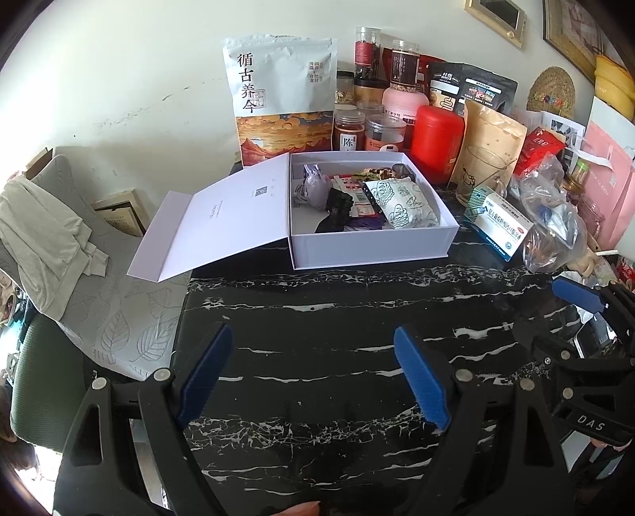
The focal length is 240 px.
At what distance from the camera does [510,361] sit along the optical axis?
21.3cm

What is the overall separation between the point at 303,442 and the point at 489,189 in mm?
457

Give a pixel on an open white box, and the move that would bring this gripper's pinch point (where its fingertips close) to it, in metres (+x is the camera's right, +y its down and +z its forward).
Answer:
(369, 246), offset (0.070, -0.046, 0.169)

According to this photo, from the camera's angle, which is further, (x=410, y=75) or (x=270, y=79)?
(x=410, y=75)

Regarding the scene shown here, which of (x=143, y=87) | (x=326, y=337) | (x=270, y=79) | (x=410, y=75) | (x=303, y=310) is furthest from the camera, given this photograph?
(x=143, y=87)

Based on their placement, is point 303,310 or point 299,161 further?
point 299,161

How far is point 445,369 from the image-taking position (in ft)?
0.24

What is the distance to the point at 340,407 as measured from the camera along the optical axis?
205mm

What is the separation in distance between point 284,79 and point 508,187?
1.622 feet

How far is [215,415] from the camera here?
0.639ft

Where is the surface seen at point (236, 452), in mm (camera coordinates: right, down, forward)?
(-75, 191, 170)

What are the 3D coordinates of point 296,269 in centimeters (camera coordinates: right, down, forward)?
(-2.3, 1.9, 32.1)

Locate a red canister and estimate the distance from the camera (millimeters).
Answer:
(437, 135), 380 millimeters

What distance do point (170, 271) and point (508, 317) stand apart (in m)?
0.50

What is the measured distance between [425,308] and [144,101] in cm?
83.1

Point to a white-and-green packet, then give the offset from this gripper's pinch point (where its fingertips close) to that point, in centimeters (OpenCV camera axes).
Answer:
(401, 203), offset (12.2, -10.8, 18.8)

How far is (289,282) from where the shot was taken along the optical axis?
307mm

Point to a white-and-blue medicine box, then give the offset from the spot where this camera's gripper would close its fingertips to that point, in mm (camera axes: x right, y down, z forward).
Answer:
(500, 226), offset (307, -82, 183)

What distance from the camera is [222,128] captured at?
1.902 feet

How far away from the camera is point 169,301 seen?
609 mm

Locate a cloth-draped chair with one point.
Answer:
(48, 230)

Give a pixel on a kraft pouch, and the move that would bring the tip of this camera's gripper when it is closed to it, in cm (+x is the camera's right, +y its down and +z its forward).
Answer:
(492, 143), offset (35.7, -25.8, 22.0)

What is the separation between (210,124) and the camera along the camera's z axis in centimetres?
56.3
